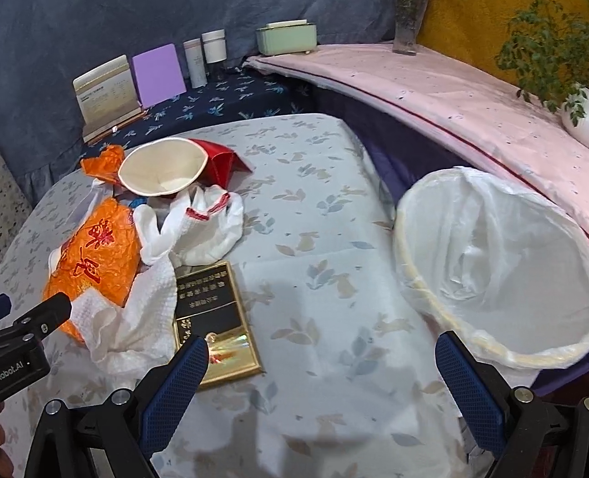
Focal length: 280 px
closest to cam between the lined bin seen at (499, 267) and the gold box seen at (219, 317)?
the gold box
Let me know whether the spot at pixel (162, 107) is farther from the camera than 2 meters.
no
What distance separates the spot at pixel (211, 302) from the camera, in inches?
about 7.9 inches
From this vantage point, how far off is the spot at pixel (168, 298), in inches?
about 7.5 inches
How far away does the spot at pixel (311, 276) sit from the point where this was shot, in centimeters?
about 22.1 centimeters
